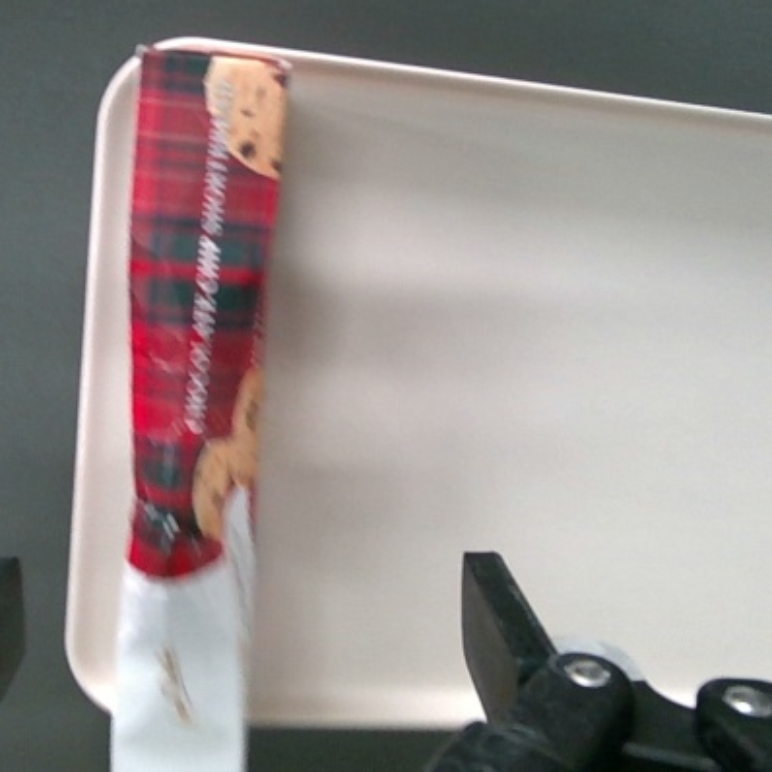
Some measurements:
Prompt: Needed: the hand-frame displacement taking the fingertips to the tray @ x=586, y=340. I need it in m.
Response: right by 0.119, up by 0.026, forward by 0.112

